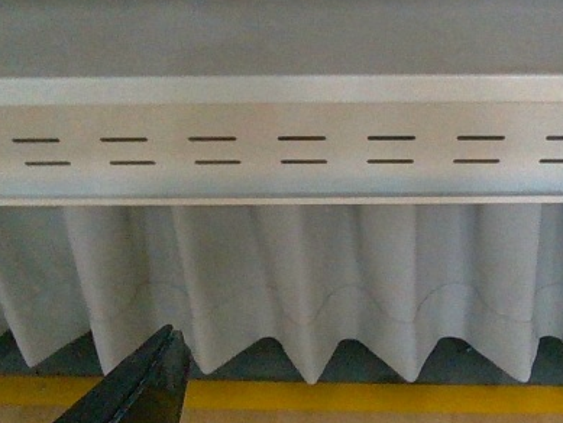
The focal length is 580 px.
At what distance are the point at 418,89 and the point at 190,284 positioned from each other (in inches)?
15.96

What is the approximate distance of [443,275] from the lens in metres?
0.744

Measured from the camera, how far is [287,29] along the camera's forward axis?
47.5 cm

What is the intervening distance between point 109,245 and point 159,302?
99 millimetres

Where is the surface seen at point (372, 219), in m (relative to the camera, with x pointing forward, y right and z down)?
(0.729, 0.117, 0.010)

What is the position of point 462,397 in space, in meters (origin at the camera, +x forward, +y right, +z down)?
(0.750, 0.241, 0.249)

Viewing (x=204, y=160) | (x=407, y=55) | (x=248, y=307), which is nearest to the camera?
(x=407, y=55)

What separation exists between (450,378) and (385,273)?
0.170m

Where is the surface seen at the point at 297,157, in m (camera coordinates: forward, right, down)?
(0.647, 0.019, -0.061)

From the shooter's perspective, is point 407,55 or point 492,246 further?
point 492,246

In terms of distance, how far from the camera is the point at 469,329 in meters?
0.715

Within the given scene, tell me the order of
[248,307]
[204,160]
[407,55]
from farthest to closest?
[248,307] > [204,160] > [407,55]

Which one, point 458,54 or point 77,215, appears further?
point 77,215

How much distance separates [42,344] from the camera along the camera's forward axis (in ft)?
2.492

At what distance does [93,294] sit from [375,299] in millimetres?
352

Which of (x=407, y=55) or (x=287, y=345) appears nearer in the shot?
(x=407, y=55)

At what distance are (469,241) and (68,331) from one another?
1.769ft

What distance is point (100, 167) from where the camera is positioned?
67.7 cm

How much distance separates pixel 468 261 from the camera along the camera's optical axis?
757 millimetres

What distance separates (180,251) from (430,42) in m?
0.436

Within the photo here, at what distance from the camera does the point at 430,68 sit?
469 mm

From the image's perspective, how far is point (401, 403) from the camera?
75.7cm

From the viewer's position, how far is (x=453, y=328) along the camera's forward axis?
720 millimetres
